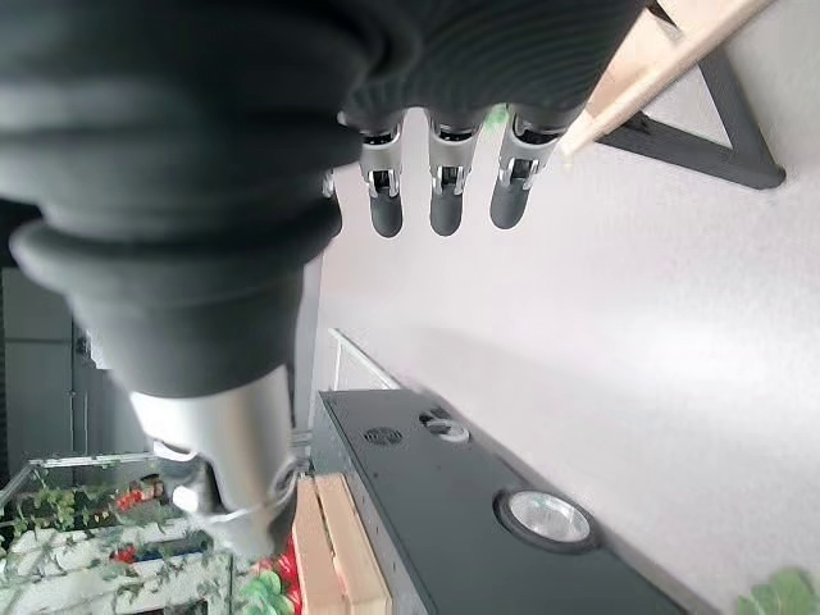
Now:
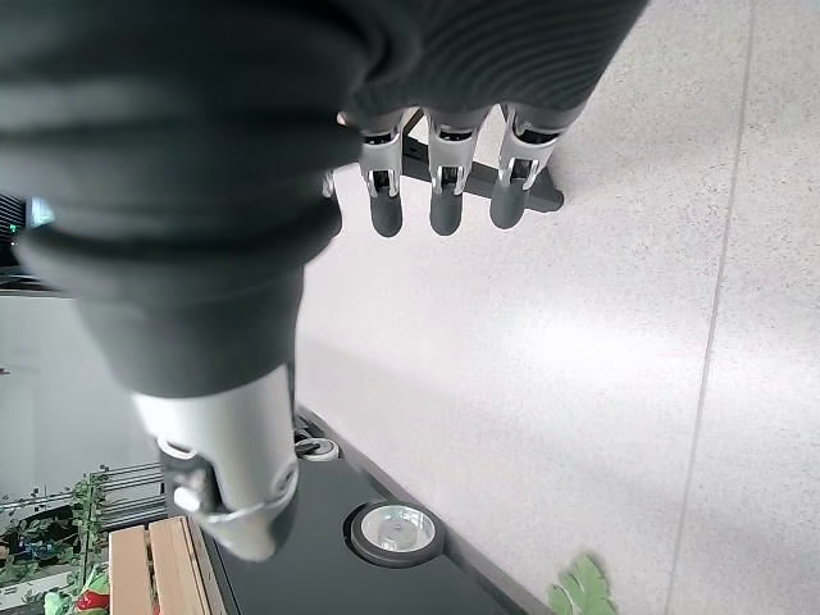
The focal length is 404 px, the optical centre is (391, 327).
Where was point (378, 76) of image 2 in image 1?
on the gripper
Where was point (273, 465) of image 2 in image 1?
on the gripper
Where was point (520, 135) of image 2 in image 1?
on the gripper
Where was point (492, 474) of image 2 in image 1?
[664, 475]
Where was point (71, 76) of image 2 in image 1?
on the gripper
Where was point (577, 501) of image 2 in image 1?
[782, 513]
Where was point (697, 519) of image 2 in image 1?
out of view
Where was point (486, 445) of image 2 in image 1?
[657, 443]
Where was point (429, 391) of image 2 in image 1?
[583, 382]
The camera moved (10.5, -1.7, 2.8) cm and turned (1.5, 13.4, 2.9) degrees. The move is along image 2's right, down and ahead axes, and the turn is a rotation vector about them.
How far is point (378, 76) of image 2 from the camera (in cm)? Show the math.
Same point in image 1: it moves with the camera, so can't triangulate
Depth ≈ 6.8 cm
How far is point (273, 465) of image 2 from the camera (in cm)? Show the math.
Same point in image 1: it moves with the camera, so can't triangulate
Depth ≈ 7.3 cm
